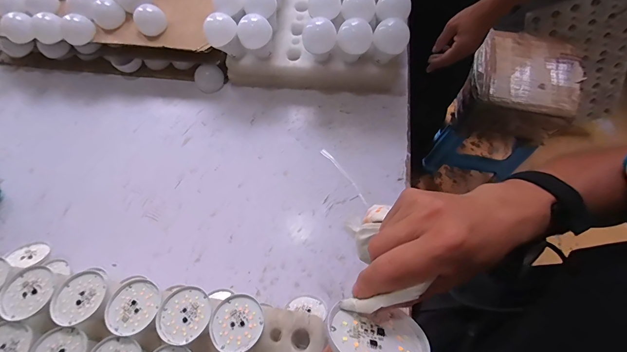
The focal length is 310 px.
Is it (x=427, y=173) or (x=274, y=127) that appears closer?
(x=274, y=127)

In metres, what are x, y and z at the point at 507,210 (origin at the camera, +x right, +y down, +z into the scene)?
(0.143, 0.026, 0.226)

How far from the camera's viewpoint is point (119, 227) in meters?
0.606

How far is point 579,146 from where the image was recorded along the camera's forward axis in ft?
4.374

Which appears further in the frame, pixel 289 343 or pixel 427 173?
pixel 427 173

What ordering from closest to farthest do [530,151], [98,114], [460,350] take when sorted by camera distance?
1. [460,350]
2. [98,114]
3. [530,151]

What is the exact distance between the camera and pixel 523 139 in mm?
1034

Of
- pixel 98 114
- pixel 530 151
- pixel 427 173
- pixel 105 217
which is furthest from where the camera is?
pixel 427 173

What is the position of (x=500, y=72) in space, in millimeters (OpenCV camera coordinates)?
(569, -317, 935)

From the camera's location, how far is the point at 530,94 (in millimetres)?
905

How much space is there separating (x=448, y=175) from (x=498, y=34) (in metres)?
0.600

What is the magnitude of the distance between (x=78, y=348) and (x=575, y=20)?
5.246ft

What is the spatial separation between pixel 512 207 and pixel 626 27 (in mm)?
1387

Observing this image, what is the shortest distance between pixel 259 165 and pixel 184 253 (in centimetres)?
22.2

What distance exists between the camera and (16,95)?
0.725m

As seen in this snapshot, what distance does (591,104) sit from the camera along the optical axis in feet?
4.205

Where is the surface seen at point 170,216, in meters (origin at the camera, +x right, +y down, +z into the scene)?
(-0.285, 0.081, 0.611)

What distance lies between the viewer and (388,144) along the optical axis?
2.107 feet

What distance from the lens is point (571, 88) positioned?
89.6 centimetres

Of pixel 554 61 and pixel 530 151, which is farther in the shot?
pixel 530 151

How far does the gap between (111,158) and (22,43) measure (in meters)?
0.314

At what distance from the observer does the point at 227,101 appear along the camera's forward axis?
700 millimetres

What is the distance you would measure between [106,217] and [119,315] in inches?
12.23
